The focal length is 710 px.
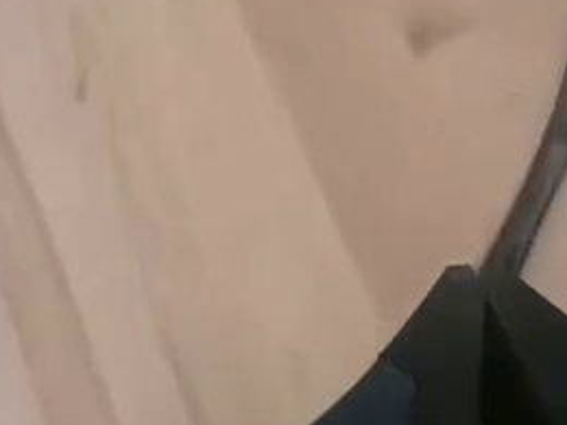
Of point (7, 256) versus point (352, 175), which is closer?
point (352, 175)

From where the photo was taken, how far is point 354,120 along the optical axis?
0.234 m

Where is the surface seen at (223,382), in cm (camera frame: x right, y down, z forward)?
(-1.8, 5.5, 23.7)

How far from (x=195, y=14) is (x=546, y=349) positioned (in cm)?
21.3

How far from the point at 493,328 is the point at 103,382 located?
0.193 meters

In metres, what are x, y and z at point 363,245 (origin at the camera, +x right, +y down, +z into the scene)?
(0.026, 0.010, 0.227)

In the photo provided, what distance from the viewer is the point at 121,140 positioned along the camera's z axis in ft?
0.858

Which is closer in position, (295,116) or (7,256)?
(295,116)

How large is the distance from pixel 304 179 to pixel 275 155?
0.013 metres

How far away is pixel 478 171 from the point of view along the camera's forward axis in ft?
0.714

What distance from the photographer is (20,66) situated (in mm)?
280

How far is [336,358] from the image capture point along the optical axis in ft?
0.738

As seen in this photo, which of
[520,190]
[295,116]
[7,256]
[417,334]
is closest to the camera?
[417,334]

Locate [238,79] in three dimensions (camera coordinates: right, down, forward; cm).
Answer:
(-1.4, -4.6, 25.0)

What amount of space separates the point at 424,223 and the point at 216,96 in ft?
0.281

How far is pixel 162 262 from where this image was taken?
249 millimetres

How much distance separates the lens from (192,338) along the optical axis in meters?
0.242

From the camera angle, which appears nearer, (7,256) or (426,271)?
(426,271)

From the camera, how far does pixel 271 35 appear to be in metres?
0.248

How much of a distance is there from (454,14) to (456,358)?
0.179 meters

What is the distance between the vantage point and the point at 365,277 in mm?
225

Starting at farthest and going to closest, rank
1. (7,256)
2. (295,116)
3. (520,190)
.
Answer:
(7,256)
(295,116)
(520,190)
